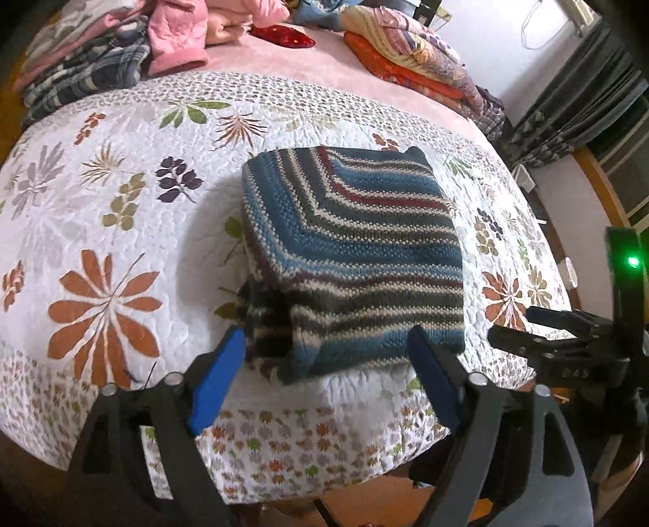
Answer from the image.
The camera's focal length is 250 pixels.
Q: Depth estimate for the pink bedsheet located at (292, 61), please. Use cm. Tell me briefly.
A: 54.3 centimetres.
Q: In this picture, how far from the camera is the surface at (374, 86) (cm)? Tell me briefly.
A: The depth is 59.8 centimetres.
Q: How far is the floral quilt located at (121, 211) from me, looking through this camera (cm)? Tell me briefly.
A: The depth is 22.7 centimetres.
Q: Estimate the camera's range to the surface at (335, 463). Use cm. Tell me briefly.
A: 18.9 centimetres or so.
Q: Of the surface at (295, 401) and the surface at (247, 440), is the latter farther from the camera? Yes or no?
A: No
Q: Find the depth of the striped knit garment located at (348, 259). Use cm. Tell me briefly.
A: Somewhere near 23.6 centimetres.
